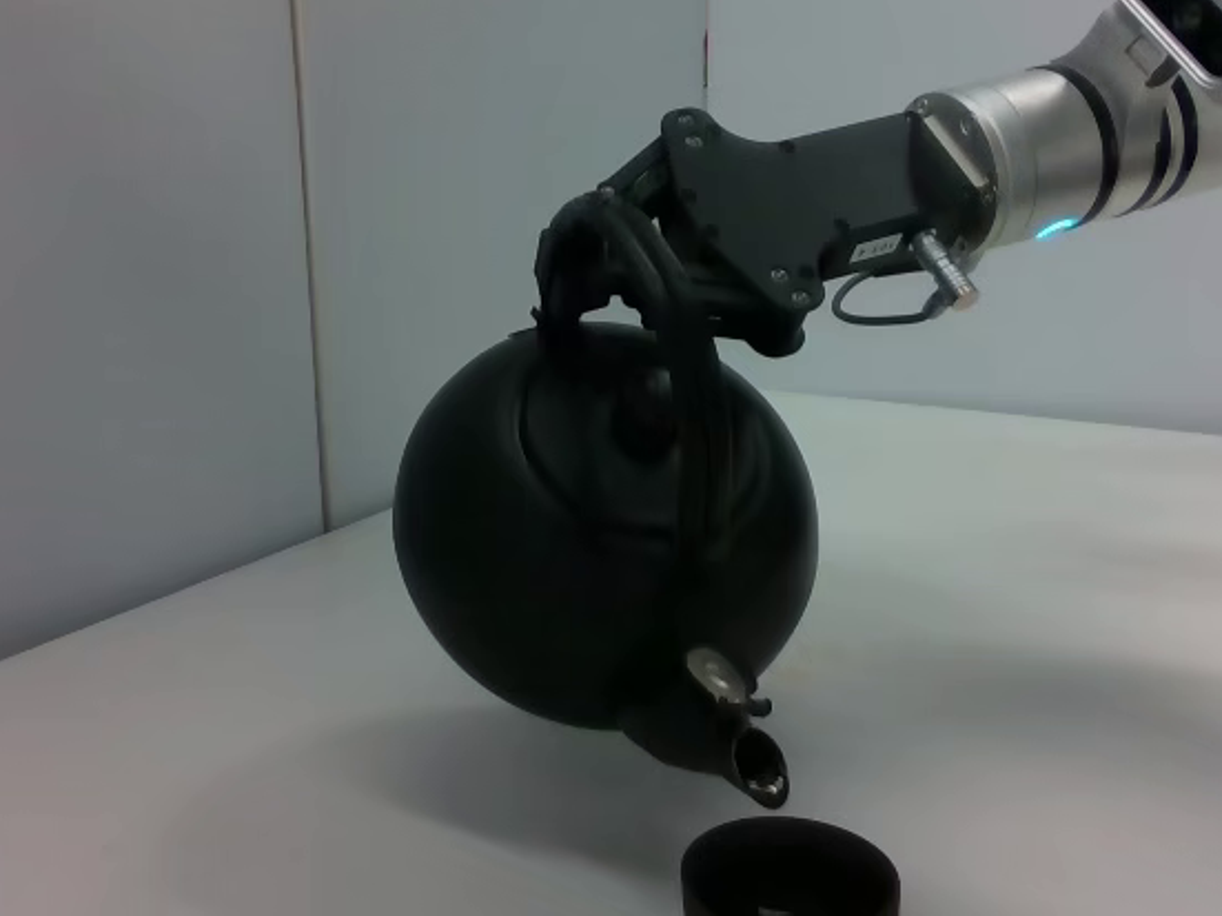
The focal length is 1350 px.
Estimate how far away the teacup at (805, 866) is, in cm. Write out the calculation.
True size ≈ 5.1 cm
Edge pixels: (681, 866), (894, 866)
Apparent size = 894 - 681 = 213 px
Distance from the camera = focal length * true size / apparent size = 1350 * 5.1 / 213 = 32.3 cm
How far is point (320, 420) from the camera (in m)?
0.690
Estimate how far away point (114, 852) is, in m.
0.402
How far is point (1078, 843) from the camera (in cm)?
38.6
